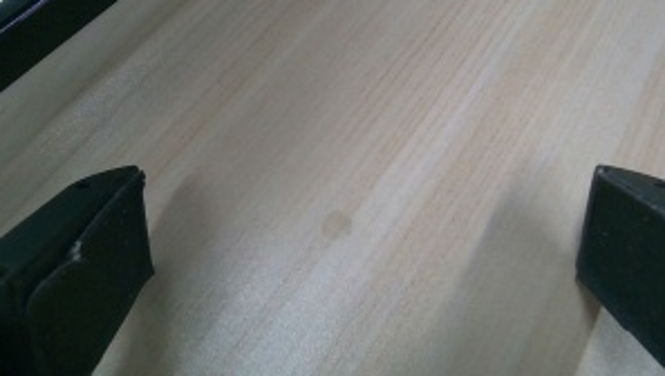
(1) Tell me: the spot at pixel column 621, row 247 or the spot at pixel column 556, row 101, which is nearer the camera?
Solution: The spot at pixel column 621, row 247 is closer to the camera.
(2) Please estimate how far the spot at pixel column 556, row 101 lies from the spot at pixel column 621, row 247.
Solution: It comes to 50 millimetres.
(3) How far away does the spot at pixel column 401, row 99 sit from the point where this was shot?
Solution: It's roughly 117 millimetres from the lens.
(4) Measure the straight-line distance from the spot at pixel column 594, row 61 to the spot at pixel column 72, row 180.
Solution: 130 millimetres or so.
